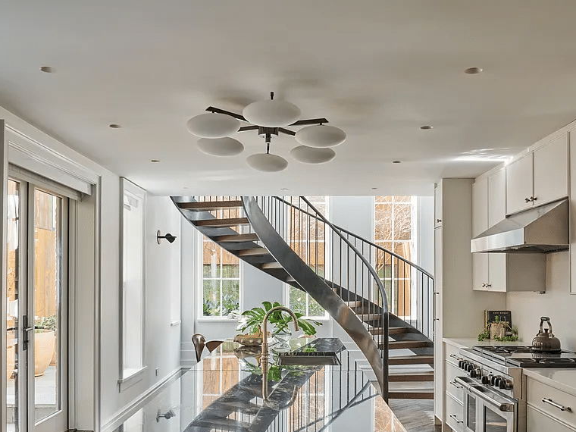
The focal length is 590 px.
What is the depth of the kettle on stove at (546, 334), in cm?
411.7
